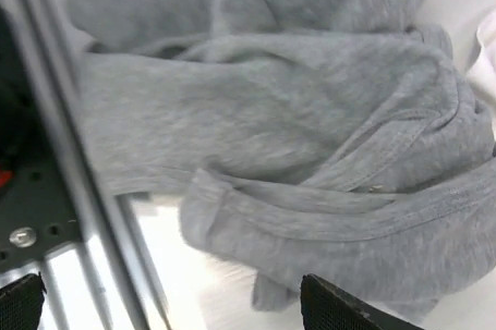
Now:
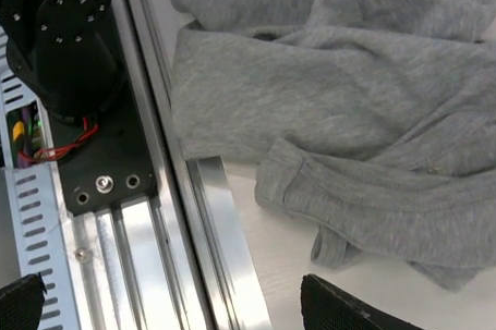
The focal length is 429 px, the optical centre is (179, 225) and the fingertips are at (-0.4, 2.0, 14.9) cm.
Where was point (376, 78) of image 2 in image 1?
[297, 89]
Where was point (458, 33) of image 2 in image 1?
[383, 24]
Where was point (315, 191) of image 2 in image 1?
[244, 228]
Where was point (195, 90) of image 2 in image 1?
[105, 121]
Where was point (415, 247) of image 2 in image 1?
[361, 286]
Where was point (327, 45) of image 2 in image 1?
[234, 57]
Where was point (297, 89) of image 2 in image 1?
[213, 109]
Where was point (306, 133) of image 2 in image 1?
[231, 157]
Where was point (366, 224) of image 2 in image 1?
[305, 262]
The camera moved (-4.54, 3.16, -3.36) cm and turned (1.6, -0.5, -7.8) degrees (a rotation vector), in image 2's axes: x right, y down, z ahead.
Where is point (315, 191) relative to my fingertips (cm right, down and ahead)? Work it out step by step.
In image 1: (244, 228)
Lens distortion: small
With the camera's turn undone = (244, 228) rotated by (-1.6, 0.5, 7.8) degrees = (246, 249)
Disparity in x = 246 - 315 = -69 px
Pixels from centre = 246 - 179 = 67 px
Depth = (focal length × move right - pixels from centre × move ahead) / disparity = (429 × (-4.54) - 67 × (-3.36)) / (-69) = (-1947.66 - (-225.12)) / (-69) = -1722.54 / (-69) = 25.0 cm
Right of the camera = (x - centre x) × depth / focal length = (315 - 179) × 25.0 / 429 = 7.9 cm
Down from the camera = (y - centre y) × depth / focal length = (191 - 225) × 25.0 / 429 = -2.0 cm
From the fingertips = (right, down, depth) - fingertips = (7.9, -2.0, 25.0) - (-0.4, 2.0, 14.9) = (8.3, -4.0, 10.1) cm
Between the fingers? no
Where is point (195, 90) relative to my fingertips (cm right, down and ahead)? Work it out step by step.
In image 1: (105, 121)
Lens distortion: small
With the camera's turn undone = (105, 121) rotated by (-1.6, 0.5, 7.8) degrees = (123, 125)
Disparity in x = 123 - 195 = -72 px
Pixels from centre = 123 - 179 = -56 px
Depth = (focal length × move right - pixels from centre × move ahead) / disparity = (429 × (-4.54) - (-56) × (-3.36)) / (-72) = (-1947.66 - 188.16) / (-72) = -2135.82 / (-72) = 29.7 cm
Right of the camera = (x - centre x) × depth / focal length = (195 - 179) × 29.7 / 429 = 1.1 cm
Down from the camera = (y - centre y) × depth / focal length = (90 - 225) × 29.7 / 429 = -9.3 cm
From the fingertips = (right, down, depth) - fingertips = (1.1, -9.3, 29.7) - (-0.4, 2.0, 14.9) = (1.5, -11.3, 14.8) cm
Between the fingers? no
